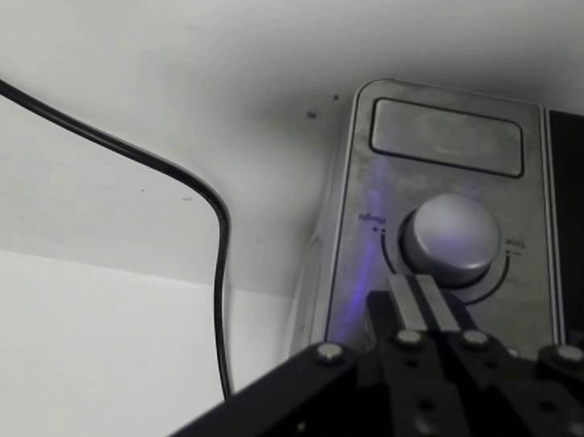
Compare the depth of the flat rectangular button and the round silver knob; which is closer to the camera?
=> the round silver knob
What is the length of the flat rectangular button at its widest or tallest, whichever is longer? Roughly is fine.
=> about 0.06 meters
